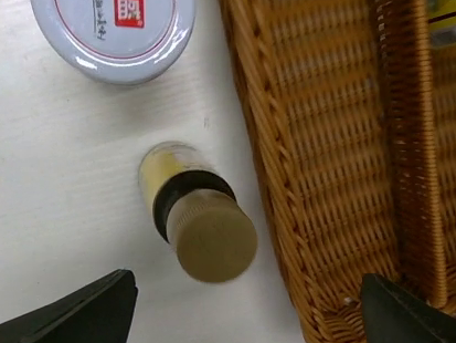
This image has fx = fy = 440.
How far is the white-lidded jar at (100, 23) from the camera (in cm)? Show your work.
Physical span ~ 5.9 cm
Edges: (38, 23), (193, 23)
Apparent span = 193 - 38 = 155 px
Distance from the camera = focal length * physical span / apparent span = 440 * 5.9 / 155 = 16.7 cm
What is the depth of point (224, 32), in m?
0.267
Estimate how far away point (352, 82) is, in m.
0.293
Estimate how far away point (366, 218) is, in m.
0.323
